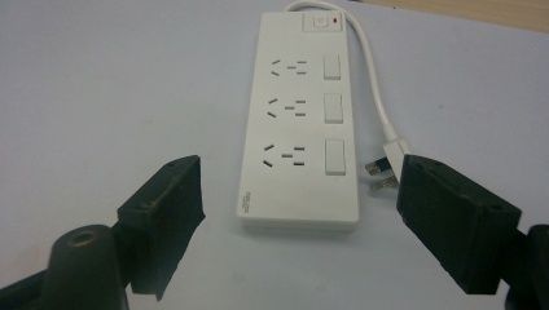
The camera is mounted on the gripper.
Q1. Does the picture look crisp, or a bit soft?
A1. A bit soft

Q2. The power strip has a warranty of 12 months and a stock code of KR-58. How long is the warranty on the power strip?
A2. 12 months

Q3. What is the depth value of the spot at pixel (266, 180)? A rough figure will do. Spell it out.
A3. Two hundred six millimetres

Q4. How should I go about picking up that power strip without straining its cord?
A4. Grip the long body by its sides and lift it gently, rather than pulling on the cord.

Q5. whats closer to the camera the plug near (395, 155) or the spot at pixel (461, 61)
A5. The plug near (395, 155)

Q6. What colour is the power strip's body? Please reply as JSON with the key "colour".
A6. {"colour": "white"}

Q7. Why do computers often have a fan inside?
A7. The fan moves air over hot parts so they don't overheat.

